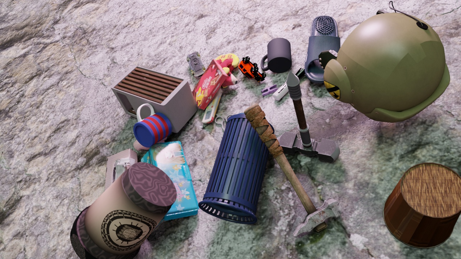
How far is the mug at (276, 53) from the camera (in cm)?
100.4
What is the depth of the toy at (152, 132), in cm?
100.2
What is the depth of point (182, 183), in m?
0.857
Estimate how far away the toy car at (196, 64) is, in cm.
110.9
